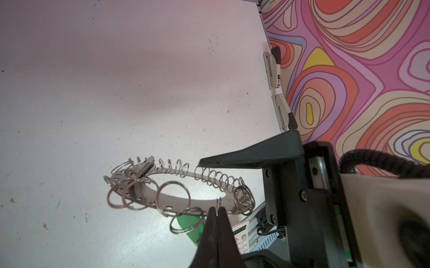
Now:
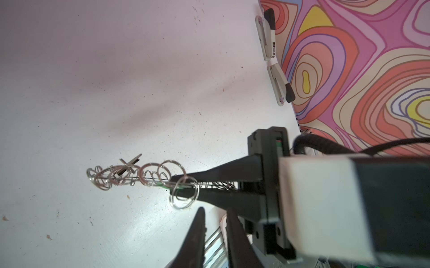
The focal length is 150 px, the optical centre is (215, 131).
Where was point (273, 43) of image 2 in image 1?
[278, 75]
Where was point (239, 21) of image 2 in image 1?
[248, 54]
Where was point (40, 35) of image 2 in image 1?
[80, 50]
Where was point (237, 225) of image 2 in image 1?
on the gripper
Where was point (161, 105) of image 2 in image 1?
[169, 118]
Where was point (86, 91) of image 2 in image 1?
[107, 97]
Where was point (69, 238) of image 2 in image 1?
[63, 231]
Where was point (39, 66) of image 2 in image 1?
[74, 73]
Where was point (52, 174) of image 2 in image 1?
[63, 165]
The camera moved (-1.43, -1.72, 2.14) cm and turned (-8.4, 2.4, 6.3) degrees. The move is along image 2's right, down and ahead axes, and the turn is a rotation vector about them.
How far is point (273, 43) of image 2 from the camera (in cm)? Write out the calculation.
Match in image 1: (278, 75)
Lens distortion: small, but non-square pixels can throw off triangulation
Depth ≈ 54.3 cm
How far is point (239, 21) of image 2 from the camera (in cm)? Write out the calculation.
Match in image 1: (248, 54)
Lens distortion: small, but non-square pixels can throw off triangulation
Depth ≈ 51.6 cm
